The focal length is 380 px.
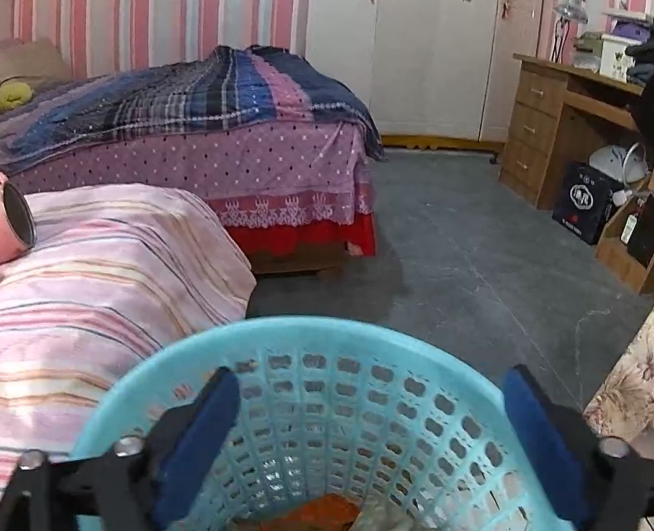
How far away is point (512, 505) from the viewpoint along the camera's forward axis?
0.162 metres

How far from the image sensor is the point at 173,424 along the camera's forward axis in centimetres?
8.4

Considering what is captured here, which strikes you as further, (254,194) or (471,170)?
(471,170)

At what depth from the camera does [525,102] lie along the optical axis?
64.08 inches

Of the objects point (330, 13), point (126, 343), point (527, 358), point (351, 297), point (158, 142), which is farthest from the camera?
point (330, 13)

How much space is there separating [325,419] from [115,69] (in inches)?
116.26

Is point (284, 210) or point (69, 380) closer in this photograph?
point (69, 380)

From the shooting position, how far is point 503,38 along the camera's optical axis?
197.3 cm

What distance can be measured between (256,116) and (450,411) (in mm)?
773

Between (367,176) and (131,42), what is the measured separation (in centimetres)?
242.5

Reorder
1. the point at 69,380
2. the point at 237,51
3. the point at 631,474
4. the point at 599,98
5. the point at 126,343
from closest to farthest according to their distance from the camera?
the point at 631,474 → the point at 69,380 → the point at 126,343 → the point at 599,98 → the point at 237,51

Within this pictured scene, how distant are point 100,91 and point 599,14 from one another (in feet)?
8.479

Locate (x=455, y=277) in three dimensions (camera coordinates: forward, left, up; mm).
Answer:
(1167, -406, -38)

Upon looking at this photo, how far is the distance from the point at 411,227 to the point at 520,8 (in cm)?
185.6

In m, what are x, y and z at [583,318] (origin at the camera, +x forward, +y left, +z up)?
(0.983, -0.786, -0.167)

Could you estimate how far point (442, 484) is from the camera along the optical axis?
0.234m

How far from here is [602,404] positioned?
56.6 centimetres

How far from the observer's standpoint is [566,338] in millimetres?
918

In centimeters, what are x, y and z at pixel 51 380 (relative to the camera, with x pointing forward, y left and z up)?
(19.3, 18.2, -7.3)

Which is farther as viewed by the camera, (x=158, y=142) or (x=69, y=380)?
(x=158, y=142)

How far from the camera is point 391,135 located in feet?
7.458

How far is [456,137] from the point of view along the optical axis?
2338 millimetres

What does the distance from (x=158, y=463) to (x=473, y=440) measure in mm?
196
